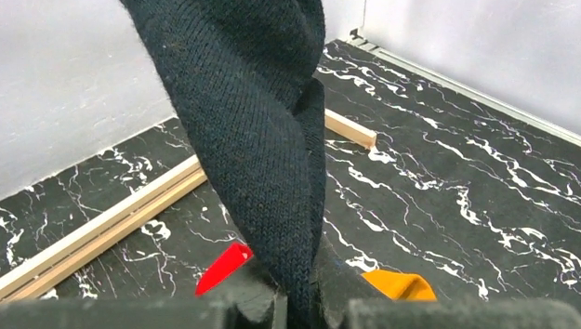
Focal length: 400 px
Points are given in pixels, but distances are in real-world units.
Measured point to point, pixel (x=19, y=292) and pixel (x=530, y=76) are seventy-nine centimetres apart.
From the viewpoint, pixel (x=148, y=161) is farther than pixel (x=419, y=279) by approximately eighteen centimetres.
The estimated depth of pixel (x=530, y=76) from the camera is sixty-seven centimetres.
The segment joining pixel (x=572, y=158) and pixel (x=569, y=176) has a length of four centimetres.
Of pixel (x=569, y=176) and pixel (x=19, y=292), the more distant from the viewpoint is pixel (x=569, y=176).
